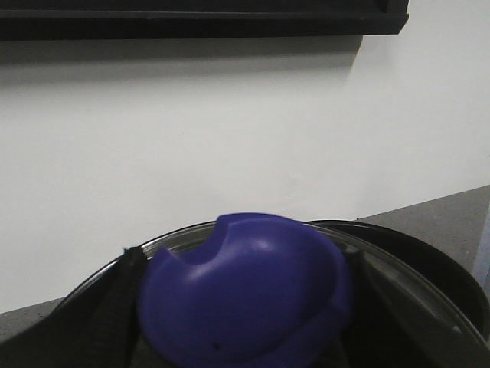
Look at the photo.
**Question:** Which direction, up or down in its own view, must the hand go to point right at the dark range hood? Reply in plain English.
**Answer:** Looks like up.

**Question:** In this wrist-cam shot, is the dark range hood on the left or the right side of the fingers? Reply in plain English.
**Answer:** The answer is left.

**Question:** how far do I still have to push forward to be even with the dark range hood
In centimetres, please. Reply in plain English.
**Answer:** The dark range hood is 22.9 cm ahead.

